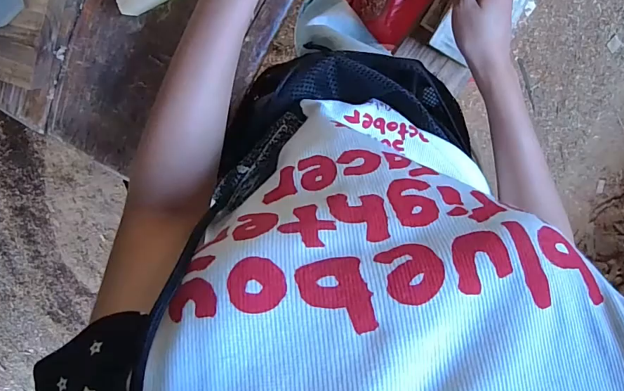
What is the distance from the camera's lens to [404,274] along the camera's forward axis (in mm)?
183

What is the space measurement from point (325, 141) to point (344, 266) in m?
0.103

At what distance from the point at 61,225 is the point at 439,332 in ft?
5.025

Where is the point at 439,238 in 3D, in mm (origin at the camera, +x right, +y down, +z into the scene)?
(59, 21, 197)

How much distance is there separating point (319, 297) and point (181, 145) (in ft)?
0.509

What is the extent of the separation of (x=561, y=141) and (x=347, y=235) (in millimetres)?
1374

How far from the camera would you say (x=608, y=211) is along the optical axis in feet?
4.531

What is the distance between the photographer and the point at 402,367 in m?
0.163

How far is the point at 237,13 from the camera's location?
0.876 ft

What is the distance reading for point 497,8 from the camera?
32.2 centimetres

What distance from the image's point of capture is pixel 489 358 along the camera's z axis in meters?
0.164

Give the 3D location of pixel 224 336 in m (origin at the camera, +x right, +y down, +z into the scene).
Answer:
(-0.037, 0.058, 0.169)

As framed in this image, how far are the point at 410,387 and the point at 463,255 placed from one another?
2.57 inches

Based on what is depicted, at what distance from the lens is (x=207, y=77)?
10.80 inches

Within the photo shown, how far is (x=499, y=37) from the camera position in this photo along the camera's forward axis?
33.4 cm

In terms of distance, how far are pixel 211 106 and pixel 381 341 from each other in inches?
7.65

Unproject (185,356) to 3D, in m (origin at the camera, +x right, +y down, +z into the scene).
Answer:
(-0.053, 0.067, 0.164)

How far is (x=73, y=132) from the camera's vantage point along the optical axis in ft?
1.236
